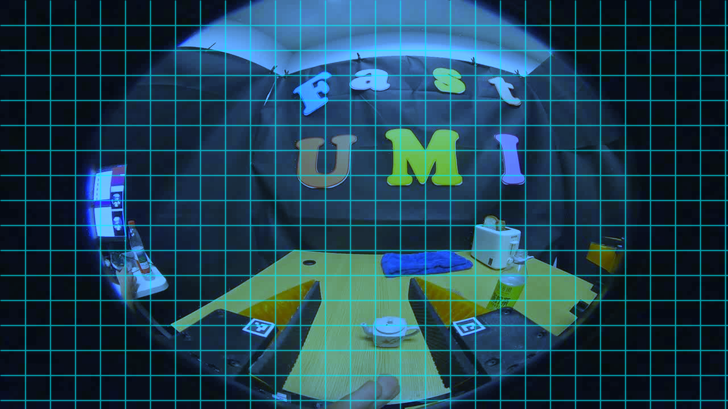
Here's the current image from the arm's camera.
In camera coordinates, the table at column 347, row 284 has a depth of fifty-two centimetres.
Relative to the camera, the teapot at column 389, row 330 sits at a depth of twenty-two centimetres.
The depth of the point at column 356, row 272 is sixty centimetres.
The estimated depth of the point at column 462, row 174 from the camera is seventy-two centimetres.
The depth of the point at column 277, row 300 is ten centimetres.
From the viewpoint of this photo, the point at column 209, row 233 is fifty-nine centimetres away.
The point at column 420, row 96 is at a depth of seventy-three centimetres.
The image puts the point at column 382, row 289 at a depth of forty-eight centimetres.
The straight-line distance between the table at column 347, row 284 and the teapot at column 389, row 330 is thirty-two centimetres.
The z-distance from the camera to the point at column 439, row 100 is seventy-two centimetres.
